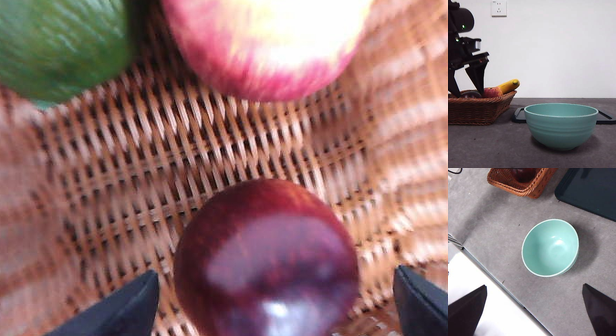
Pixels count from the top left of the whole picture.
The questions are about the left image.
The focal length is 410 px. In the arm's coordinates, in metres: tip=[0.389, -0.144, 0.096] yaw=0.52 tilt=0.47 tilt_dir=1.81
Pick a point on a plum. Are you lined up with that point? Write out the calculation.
Plum: pixel (266, 274)
Spot straight below the gripper: (281, 279)
Error right in the picture ≈ -0.005 m
Error up in the picture ≈ 0.002 m
Picture right, in the arm's axes = (cos(yaw), sin(yaw)) = (cos(0.52), sin(0.52)) = (0.868, 0.497)
Picture up, in the arm's axes = (-sin(yaw), cos(yaw)) = (-0.497, 0.868)
Move = error right × picture right + error up × picture up = -0.005 × (0.868, 0.497) + 0.002 × (-0.497, 0.868) = (-0.005, -0.001) m
Target = tip + move = (0.389, -0.144) + (-0.005, -0.001) = (0.384, -0.145) m
Distance to move = √((-0.005)² + (-0.001)²) = 0.005 m
Lined up (within 0.02 m)? 0.005 < 0.02, so yes
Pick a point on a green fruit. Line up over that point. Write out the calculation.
Green fruit: pixel (53, 24)
Spot straight below the gripper: (281, 279)
Error right in the picture ≈ -0.069 m
Error up in the picture ≈ 0.077 m
Picture right, in the arm's axes = (cos(yaw), sin(yaw)) = (cos(0.52), sin(0.52)) = (0.868, 0.497)
Picture up, in the arm's axes = (-sin(yaw), cos(yaw)) = (-0.497, 0.868)
Move = error right × picture right + error up × picture up = -0.069 × (0.868, 0.497) + 0.077 × (-0.497, 0.868) = (-0.098, 0.033) m
Target = tip + move = (0.389, -0.144) + (-0.098, 0.033) = (0.291, -0.111) m
Distance to move = √((-0.098)² + 0.033²) = 0.103 m
Already lined up (within 0.02 m)? 0.103 ≥ 0.02, so no
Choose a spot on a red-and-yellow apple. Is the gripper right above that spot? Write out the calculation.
Red-and-yellow apple: pixel (266, 20)
Spot straight below the gripper: (281, 279)
Error right in the picture ≈ -0.005 m
Error up in the picture ≈ 0.074 m
Picture right, in the arm's axes = (cos(yaw), sin(yaw)) = (cos(0.52), sin(0.52)) = (0.868, 0.497)
Picture up, in the arm's axes = (-sin(yaw), cos(yaw)) = (-0.497, 0.868)
Move = error right × picture right + error up × picture up = -0.005 × (0.868, 0.497) + 0.074 × (-0.497, 0.868) = (-0.041, 0.062) m
Target = tip + move = (0.389, -0.144) + (-0.041, 0.062) = (0.348, -0.082) m
Distance to move = √((-0.041)² + 0.062²) = 0.074 m
Lined up (within 0.02 m)? 0.074 ≥ 0.02, so no
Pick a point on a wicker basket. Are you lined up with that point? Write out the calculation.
Wicker basket: pixel (417, 135)
Spot straight below the gripper: (281, 279)
Error right in the picture ≈ 0.058 m
Error up in the picture ≈ 0.050 m
Picture right, in the arm's axes = (cos(yaw), sin(yaw)) = (cos(0.52), sin(0.52)) = (0.868, 0.497)
Picture up, in the arm's axes = (-sin(yaw), cos(yaw)) = (-0.497, 0.868)
Move = error right × picture right + error up × picture up = 0.058 × (0.868, 0.497) + 0.050 × (-0.497, 0.868) = (0.025, 0.072) m
Target = tip + move = (0.389, -0.144) + (0.025, 0.072) = (0.414, -0.072) m
Distance to move = √(0.025² + 0.072²) = 0.076 m
Lined up (within 0.02 m)? 0.076 ≥ 0.02, so no
